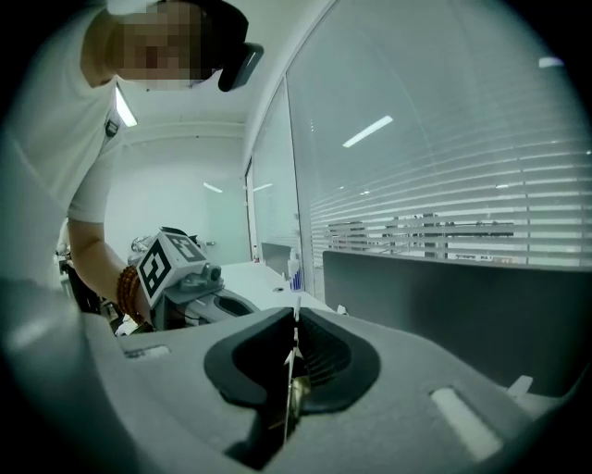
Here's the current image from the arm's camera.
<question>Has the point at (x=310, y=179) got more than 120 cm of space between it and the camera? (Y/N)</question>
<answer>N.</answer>
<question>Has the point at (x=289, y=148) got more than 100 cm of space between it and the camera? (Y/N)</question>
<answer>N.</answer>
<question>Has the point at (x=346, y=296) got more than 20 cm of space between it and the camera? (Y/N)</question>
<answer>Y.</answer>
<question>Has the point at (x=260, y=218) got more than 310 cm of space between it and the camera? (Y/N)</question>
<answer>N.</answer>
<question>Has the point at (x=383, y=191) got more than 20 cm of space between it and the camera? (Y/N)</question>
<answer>Y.</answer>
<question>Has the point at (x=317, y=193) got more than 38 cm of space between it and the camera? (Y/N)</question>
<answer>Y.</answer>
